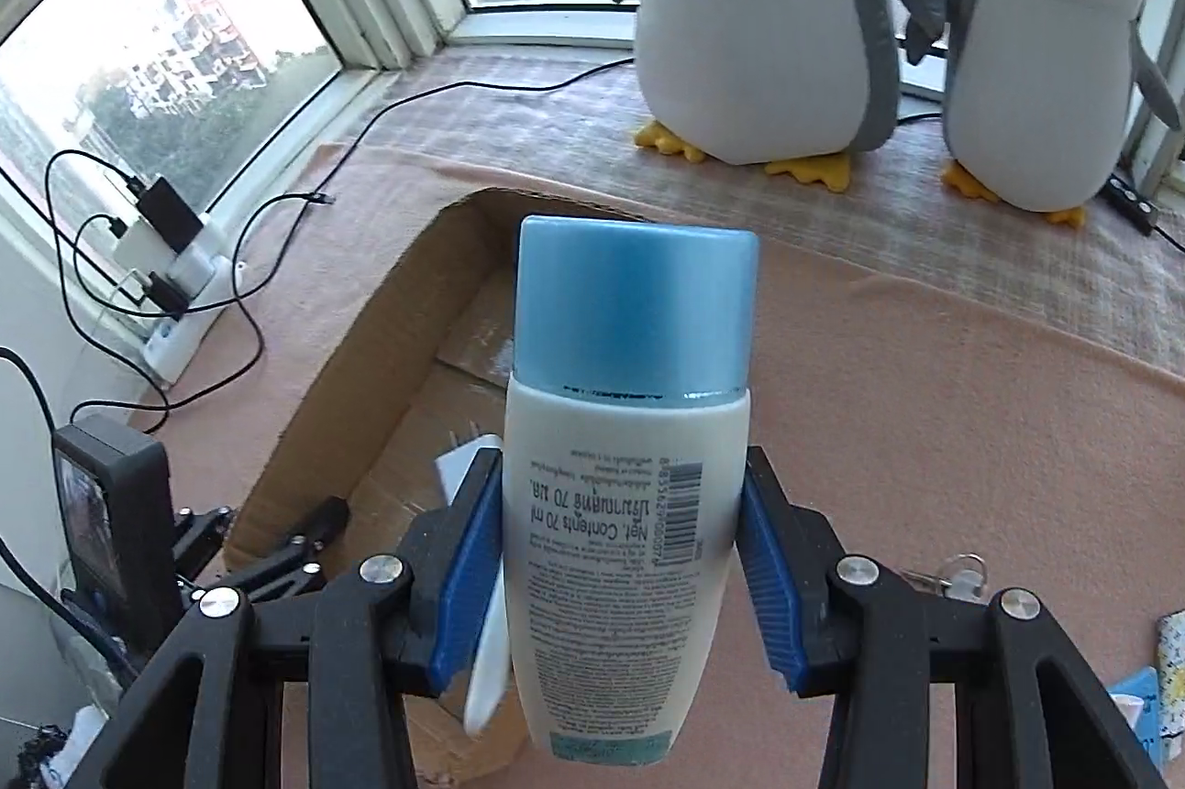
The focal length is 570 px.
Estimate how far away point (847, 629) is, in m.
0.067
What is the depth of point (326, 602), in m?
0.066
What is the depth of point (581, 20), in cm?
49.1
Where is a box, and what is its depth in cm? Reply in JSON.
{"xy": [413, 380], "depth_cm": 31.8}
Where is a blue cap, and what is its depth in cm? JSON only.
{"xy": [637, 313], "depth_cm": 8.9}
